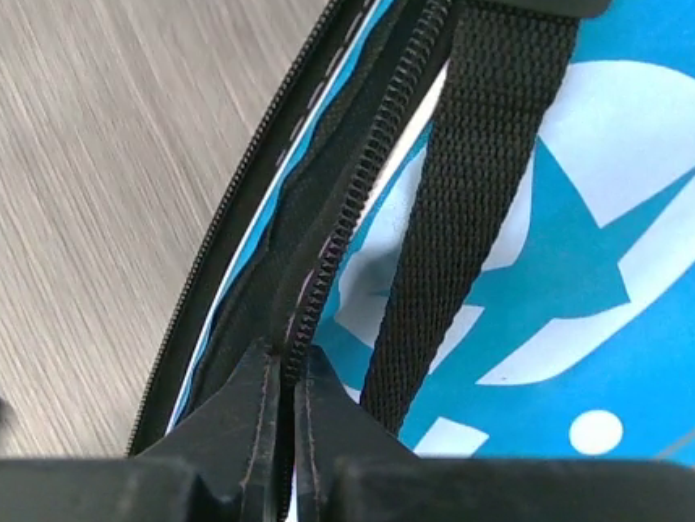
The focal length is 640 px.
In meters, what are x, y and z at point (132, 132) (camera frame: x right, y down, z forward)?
(-0.092, -0.055, 0.265)

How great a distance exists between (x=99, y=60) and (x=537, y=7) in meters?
0.202

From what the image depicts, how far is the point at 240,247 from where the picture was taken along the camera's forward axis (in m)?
0.143

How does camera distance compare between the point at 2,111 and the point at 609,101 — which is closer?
the point at 609,101

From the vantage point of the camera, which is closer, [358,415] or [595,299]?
[358,415]

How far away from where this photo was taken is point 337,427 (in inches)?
3.59

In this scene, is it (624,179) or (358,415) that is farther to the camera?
(624,179)

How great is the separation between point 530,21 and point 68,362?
238mm

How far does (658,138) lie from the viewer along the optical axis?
160 mm

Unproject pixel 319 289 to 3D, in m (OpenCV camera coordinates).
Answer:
(-0.005, 0.005, 0.120)

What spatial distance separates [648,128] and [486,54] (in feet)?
0.181

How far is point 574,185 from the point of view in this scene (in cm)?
16.0

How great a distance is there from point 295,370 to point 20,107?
0.724ft

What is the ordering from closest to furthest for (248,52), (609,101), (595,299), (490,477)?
1. (490,477)
2. (609,101)
3. (595,299)
4. (248,52)

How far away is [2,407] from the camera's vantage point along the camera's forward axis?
0.129 metres

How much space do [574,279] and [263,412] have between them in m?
0.112

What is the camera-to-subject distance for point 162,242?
26.7 cm

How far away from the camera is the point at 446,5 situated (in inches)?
4.81

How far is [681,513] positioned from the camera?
3.3 centimetres

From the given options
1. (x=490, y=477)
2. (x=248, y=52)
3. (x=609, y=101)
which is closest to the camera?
(x=490, y=477)

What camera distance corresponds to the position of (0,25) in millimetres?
267

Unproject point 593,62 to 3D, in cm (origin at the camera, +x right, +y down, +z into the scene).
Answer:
(5.4, -4.4, 14.6)

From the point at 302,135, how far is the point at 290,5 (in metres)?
0.139
